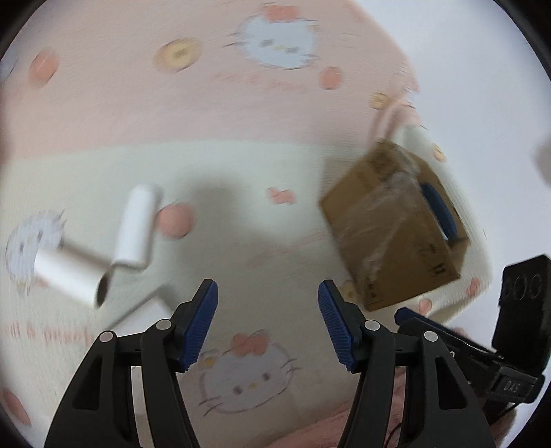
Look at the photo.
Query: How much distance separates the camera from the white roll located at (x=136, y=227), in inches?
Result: 9.0
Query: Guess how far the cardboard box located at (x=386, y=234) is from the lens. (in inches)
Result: 12.0
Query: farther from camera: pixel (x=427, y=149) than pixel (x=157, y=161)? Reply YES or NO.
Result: YES
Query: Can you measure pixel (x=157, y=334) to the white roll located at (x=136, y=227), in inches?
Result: 8.4
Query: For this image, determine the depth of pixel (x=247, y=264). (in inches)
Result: 11.8
